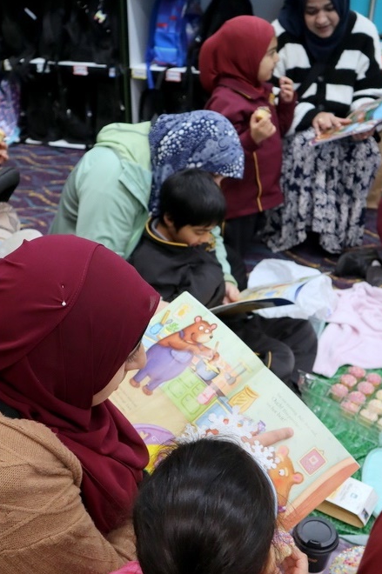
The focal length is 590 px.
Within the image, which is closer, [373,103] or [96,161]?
[96,161]

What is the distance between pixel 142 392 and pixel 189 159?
92cm

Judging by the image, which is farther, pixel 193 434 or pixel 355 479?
pixel 355 479

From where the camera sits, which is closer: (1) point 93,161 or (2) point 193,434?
(2) point 193,434

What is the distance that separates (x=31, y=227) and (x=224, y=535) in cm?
277

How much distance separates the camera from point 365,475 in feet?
5.32

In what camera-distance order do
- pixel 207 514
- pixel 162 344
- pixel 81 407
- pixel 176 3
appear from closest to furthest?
pixel 207 514 < pixel 81 407 < pixel 162 344 < pixel 176 3

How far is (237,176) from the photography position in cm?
213

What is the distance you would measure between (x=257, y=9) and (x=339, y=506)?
3321 mm

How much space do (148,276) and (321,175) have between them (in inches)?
55.7

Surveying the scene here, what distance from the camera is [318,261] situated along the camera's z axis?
3.06m

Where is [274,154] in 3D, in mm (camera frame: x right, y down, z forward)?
(399, -635, 2840)

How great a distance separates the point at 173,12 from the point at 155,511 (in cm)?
384

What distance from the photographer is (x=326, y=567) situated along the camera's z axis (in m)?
1.36

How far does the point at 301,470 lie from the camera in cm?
132

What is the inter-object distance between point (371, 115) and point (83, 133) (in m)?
2.56

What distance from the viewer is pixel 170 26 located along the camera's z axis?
3.98m

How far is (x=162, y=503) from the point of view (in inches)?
29.9

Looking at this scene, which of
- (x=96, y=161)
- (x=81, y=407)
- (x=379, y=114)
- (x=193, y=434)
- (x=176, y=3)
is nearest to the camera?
(x=81, y=407)

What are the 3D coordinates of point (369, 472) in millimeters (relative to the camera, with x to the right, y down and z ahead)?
(487, 508, 1628)

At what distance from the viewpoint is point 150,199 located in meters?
1.99

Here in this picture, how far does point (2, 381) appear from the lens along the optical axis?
2.95 feet

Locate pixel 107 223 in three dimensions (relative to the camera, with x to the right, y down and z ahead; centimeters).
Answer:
(-26, -20, 186)
